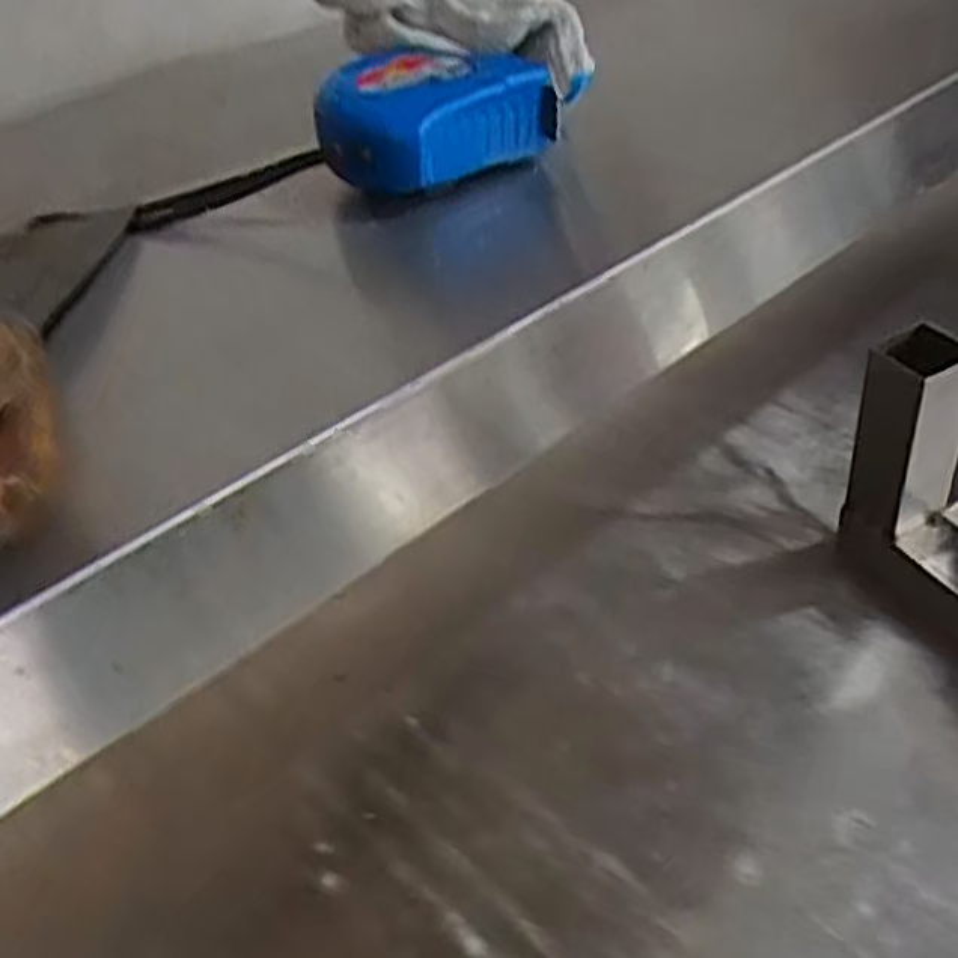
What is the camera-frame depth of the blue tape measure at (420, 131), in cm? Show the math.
Opposite edges: (317, 140), (555, 93)
Actual size parallel to the image plane ≈ 8.1 cm
Size in pixels = √((555 - 317)² + (140 - 93)²) = 243 px
Focal length ≈ 1020 px
Depth = focal length · actual size / size in pixels = 1020 · 8.1 / 243 = 34.0 cm
